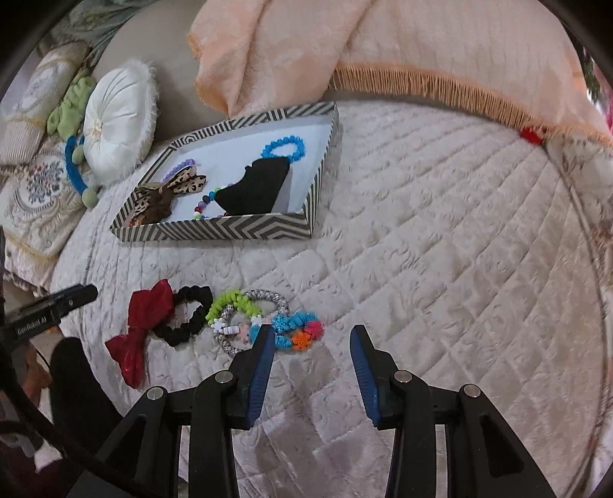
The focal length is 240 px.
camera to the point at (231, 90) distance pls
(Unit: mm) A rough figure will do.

367

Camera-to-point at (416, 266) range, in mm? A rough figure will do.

169

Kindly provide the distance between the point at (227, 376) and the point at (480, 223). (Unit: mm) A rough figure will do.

226

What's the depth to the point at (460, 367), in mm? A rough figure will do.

124

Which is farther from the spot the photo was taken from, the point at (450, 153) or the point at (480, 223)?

point at (450, 153)

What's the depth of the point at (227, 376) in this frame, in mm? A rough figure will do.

76

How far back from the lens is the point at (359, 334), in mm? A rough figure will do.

107

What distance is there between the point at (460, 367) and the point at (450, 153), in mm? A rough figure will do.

242

